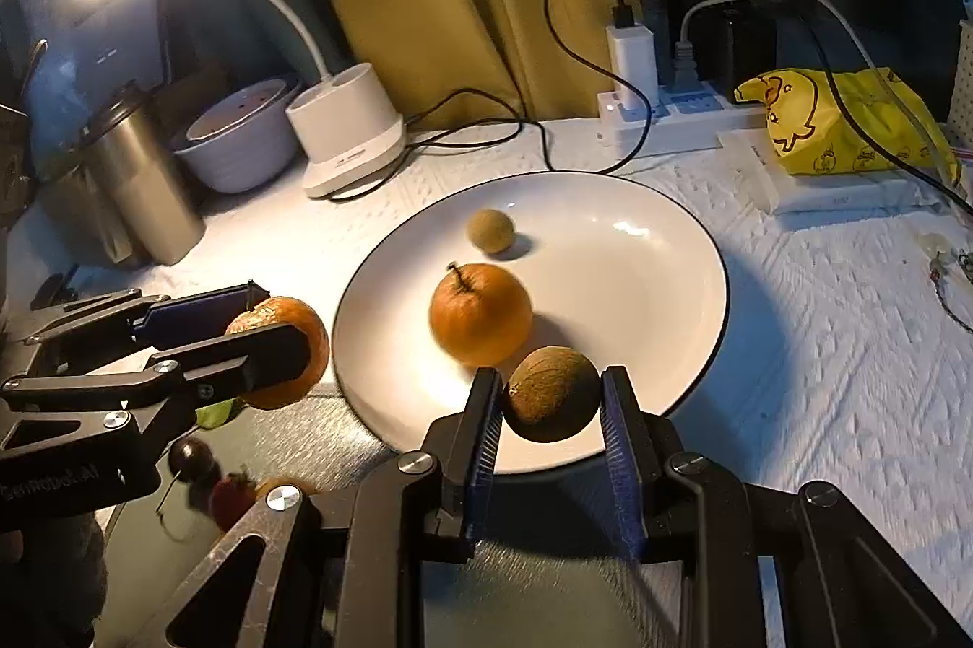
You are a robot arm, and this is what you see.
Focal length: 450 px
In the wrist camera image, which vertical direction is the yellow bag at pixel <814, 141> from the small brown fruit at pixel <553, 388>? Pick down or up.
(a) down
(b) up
b
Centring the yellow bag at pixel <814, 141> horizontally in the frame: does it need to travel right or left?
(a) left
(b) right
a
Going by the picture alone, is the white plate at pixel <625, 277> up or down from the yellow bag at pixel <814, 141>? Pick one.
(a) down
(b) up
a
